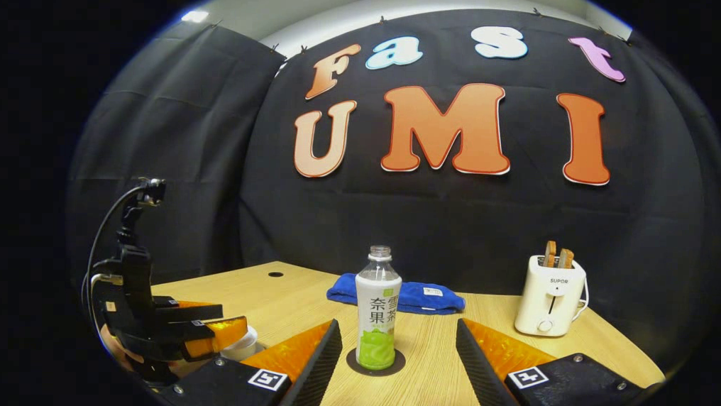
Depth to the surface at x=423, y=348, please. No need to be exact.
28 cm
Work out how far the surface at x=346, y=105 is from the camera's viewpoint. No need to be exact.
69 cm
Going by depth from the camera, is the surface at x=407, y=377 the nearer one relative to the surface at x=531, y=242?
Yes
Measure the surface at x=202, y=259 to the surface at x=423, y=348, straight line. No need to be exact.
95 cm
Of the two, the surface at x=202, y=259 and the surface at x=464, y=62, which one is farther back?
The surface at x=202, y=259
